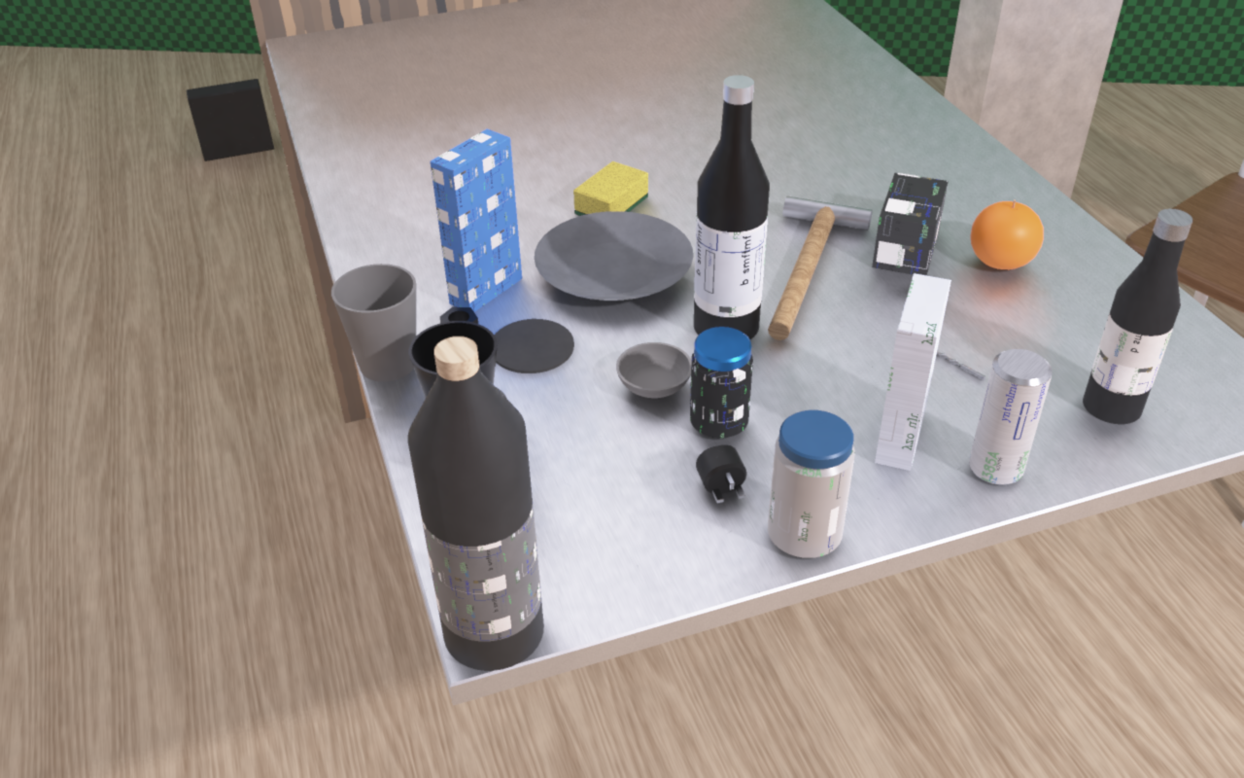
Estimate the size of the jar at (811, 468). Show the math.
True size ≈ 13.8 cm
Endpoints: (801, 557), (819, 410)
Apparent size = √((819 − 801)² + (557 − 410)²) = 148 px
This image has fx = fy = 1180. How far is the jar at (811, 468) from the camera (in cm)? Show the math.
Depth = focal length × true size / apparent size = 1180 × 13.8 / 148 = 110.0 cm
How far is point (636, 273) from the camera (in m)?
1.433
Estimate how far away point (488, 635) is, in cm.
96.5
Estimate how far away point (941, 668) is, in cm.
203.0
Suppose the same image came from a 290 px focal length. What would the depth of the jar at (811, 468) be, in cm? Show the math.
Depth = focal length × true size / apparent size = 290 × 13.8 / 148 = 27.0 cm
